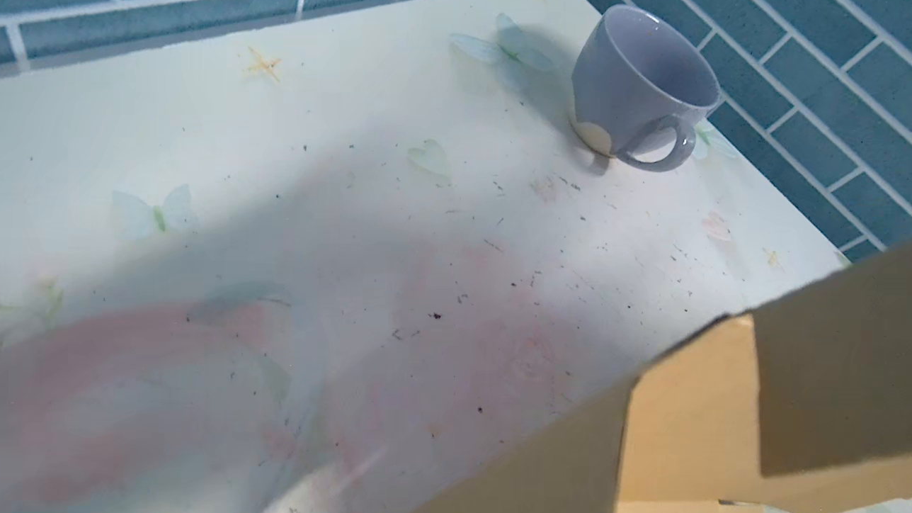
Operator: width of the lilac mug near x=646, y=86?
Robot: 10.7 centimetres.
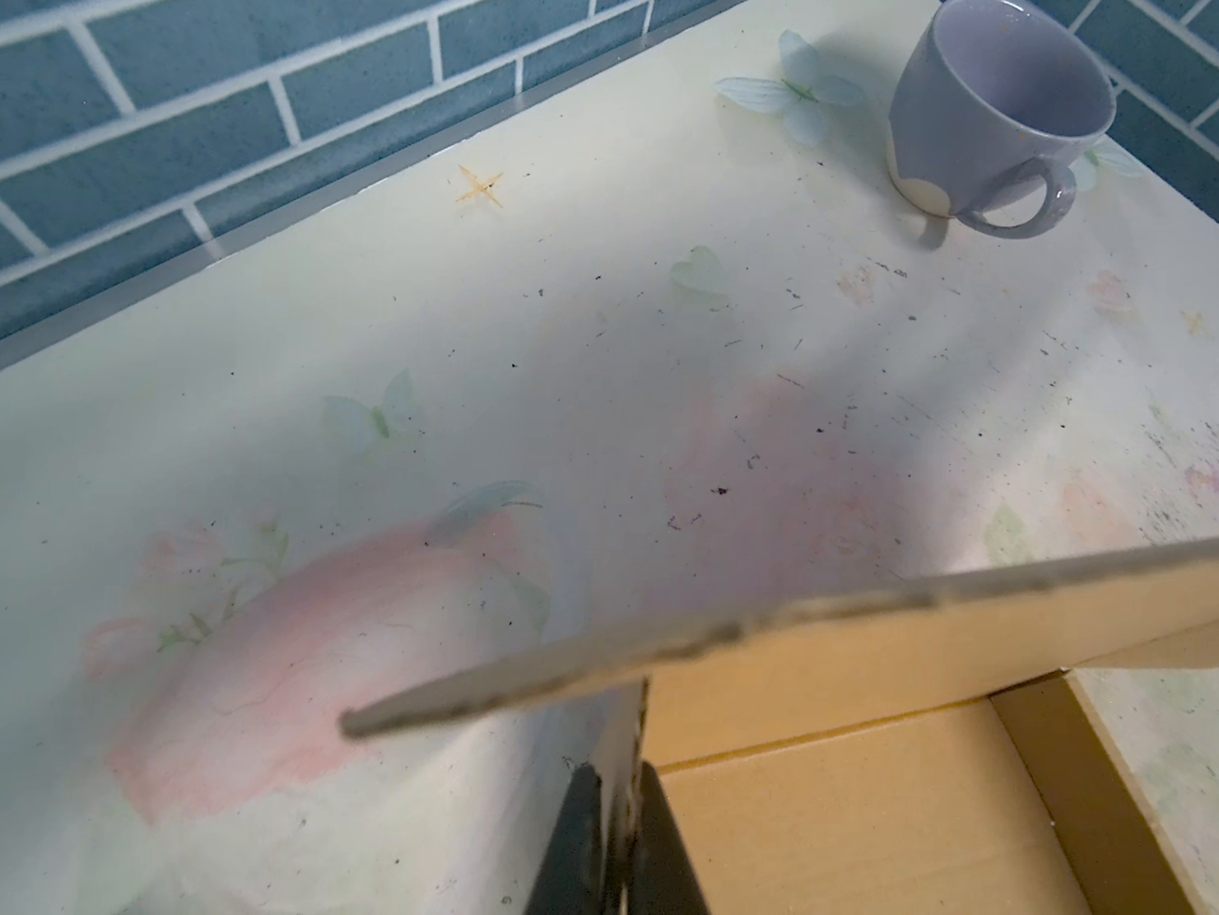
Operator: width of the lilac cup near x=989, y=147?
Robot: 10.6 centimetres.
